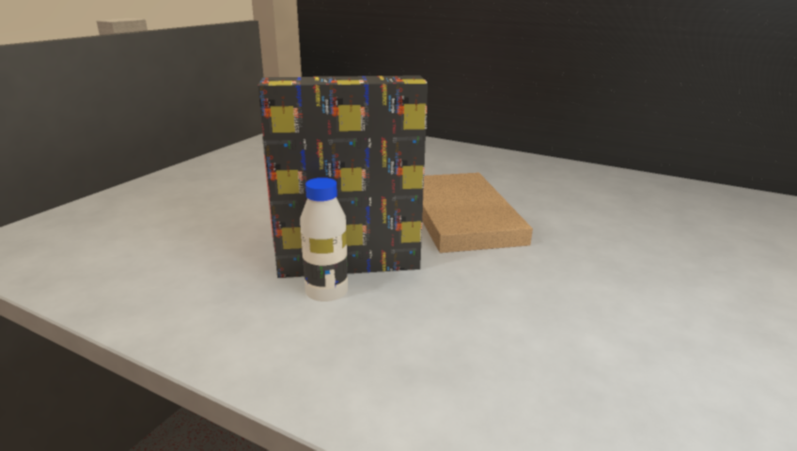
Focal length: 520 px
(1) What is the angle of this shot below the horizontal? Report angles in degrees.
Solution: 26°
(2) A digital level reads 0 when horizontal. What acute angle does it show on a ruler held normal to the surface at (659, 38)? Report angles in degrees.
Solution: 0°
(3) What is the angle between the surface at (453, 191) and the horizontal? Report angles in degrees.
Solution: 0°
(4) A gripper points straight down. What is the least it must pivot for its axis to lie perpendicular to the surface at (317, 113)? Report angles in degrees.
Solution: 90°
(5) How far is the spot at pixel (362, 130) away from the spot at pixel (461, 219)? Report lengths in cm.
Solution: 21 cm
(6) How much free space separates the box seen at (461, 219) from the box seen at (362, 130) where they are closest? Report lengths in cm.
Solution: 3 cm
